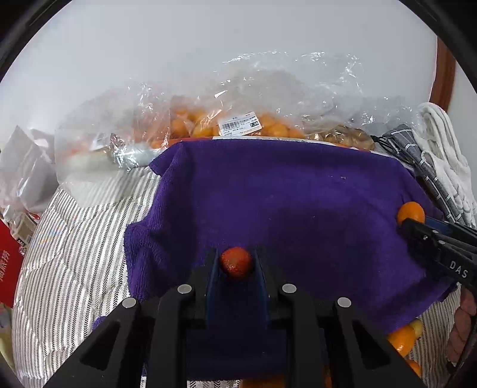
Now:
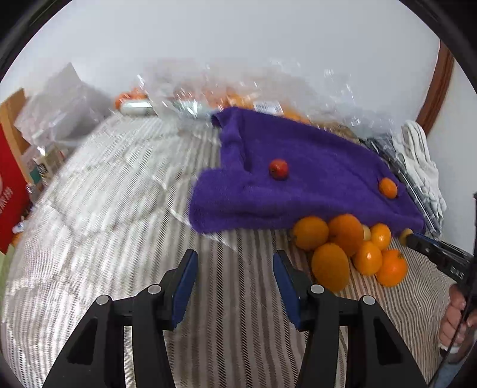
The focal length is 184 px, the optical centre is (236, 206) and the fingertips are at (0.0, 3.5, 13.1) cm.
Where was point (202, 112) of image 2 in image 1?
[143, 157]
